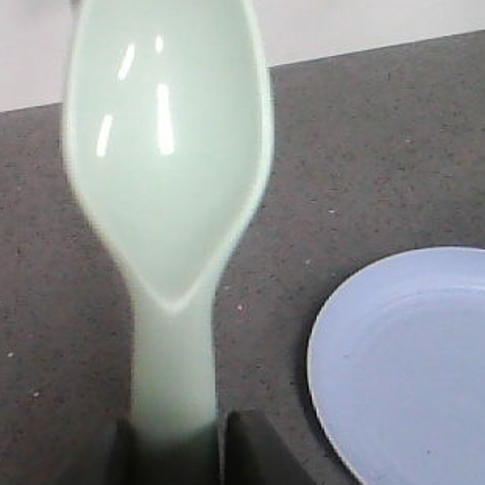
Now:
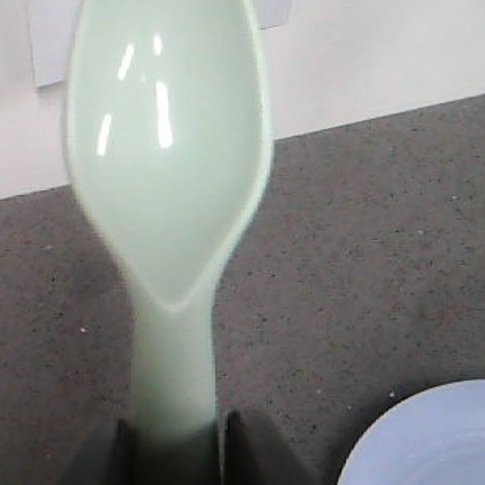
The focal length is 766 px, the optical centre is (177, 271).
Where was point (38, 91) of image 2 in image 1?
[72, 3]
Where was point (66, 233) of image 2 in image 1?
hidden
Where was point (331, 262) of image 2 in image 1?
[326, 163]
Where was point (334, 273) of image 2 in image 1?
[328, 172]
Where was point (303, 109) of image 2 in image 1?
[308, 36]
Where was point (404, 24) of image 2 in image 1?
out of view
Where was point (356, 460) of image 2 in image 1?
[333, 304]
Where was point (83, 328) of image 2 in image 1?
hidden
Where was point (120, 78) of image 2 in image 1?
moved
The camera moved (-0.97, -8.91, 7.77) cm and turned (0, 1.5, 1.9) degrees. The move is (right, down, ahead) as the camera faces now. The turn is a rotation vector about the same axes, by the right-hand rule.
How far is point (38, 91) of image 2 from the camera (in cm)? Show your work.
Same point in image 1: (72, 3)
Lens distortion: small
Corrected for the turn = (72, 3) rotated by (0, -1.5, -1.9) degrees = (43, 6)
Shift in y = 6 - 91 = -85 px
Pixels from centre = 6 - 271 = -265 px
Depth = (focal length * move down - pixels from centre * move ahead) / shift = (766 * (-8.91) - (-265) * 7.77) / (-85) = (-6825.06 - (-2059.05)) / (-85) = -4766.01 / (-85) = 56.1 cm
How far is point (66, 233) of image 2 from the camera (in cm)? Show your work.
Same point in image 1: hidden, so can't triangulate
Depth ~ 60.7 cm
